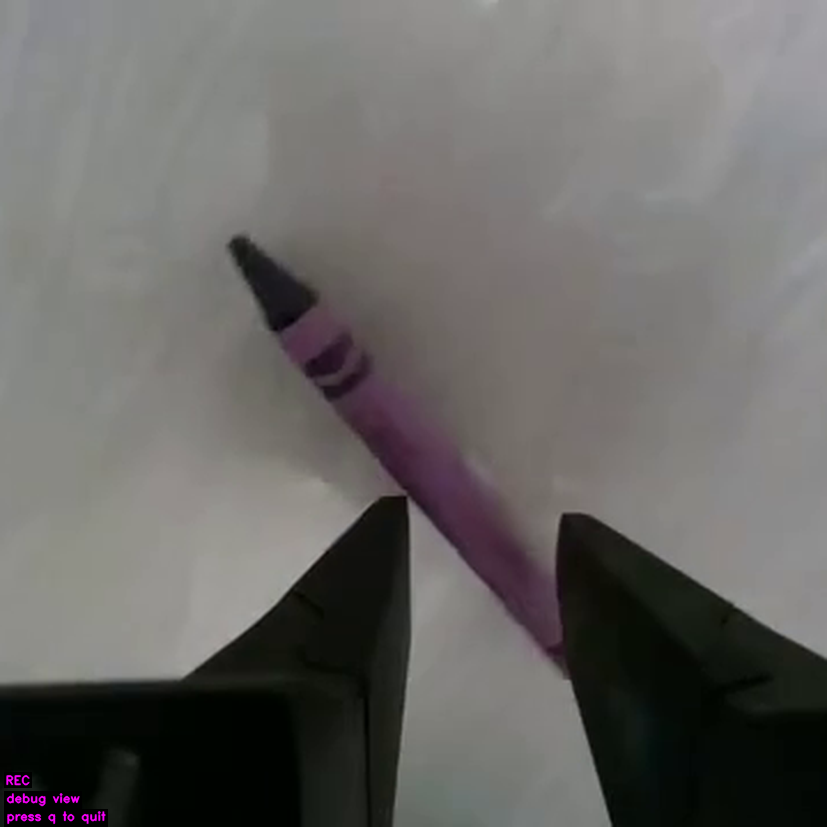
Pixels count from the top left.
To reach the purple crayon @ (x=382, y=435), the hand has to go left.
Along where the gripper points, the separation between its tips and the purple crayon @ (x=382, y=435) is 0.4 inches.
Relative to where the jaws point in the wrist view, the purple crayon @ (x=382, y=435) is 0.5 inches up.
